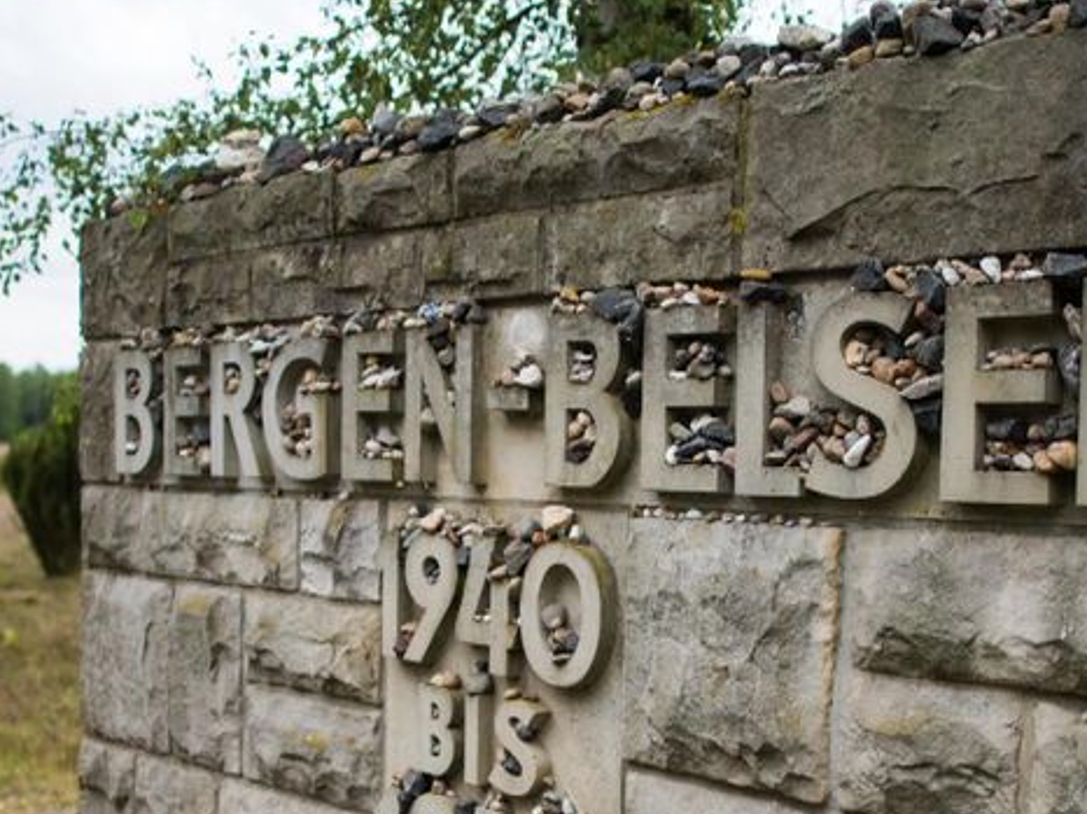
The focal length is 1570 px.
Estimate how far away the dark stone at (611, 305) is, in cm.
303.3
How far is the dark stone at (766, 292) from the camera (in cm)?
275.1
